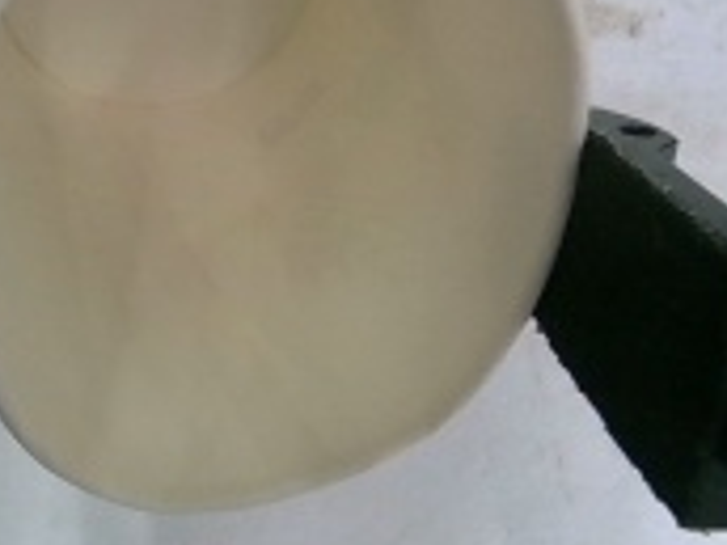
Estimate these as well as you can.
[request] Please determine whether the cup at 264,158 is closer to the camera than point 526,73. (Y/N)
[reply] N
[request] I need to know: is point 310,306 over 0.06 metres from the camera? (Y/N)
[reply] Y
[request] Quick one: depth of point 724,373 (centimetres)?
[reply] 7.9 centimetres
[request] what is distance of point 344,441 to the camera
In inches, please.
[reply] 4.2 inches
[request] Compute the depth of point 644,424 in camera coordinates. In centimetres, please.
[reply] 9.1 centimetres
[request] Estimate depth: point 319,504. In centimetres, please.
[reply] 18.2 centimetres
